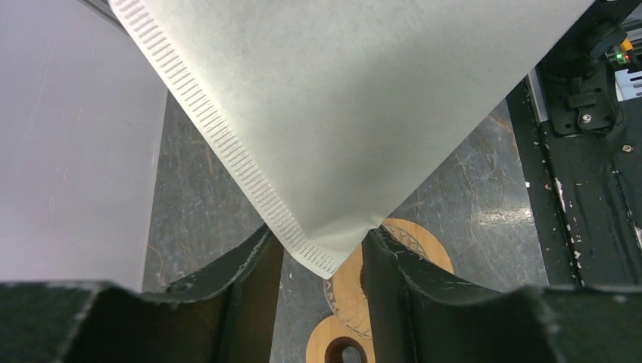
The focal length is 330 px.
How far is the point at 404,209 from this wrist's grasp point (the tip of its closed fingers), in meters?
0.350

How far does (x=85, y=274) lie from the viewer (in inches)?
22.81

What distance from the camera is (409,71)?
0.085 meters

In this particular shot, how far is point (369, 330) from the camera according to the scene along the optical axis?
0.316m

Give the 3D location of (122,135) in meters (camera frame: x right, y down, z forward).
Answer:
(-0.429, -0.098, 0.684)

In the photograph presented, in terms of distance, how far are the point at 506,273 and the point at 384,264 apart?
1.269 feet

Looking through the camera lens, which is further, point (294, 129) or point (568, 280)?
point (568, 280)

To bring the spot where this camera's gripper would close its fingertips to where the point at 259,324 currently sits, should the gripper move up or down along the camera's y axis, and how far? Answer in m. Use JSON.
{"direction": "down", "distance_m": 0.019}

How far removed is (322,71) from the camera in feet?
0.273

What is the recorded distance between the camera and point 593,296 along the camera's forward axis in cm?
3.3

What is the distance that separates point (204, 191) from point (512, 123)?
0.554 metres

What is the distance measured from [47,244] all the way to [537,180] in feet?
2.464

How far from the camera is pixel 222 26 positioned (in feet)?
0.259

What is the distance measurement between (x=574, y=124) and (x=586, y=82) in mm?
57

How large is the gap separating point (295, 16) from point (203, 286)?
0.067 meters

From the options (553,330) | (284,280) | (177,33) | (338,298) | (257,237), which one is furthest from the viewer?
(284,280)

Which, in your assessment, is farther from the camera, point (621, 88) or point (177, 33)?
point (621, 88)

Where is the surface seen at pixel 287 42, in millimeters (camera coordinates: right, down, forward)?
(-10, -35, 81)

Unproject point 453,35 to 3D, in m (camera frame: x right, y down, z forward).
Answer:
(0.033, -0.038, 0.083)

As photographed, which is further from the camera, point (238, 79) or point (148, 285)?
point (148, 285)

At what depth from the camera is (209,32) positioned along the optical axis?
80mm

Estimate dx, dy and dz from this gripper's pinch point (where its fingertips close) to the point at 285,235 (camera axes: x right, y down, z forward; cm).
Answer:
(-1.2, 0.0, -3.8)

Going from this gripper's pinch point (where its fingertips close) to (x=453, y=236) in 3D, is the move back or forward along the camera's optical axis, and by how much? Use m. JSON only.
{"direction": "forward", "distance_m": 0.292}

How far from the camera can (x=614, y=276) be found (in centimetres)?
35.8

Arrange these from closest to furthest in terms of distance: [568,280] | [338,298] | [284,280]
[338,298], [568,280], [284,280]

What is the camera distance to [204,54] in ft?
0.270
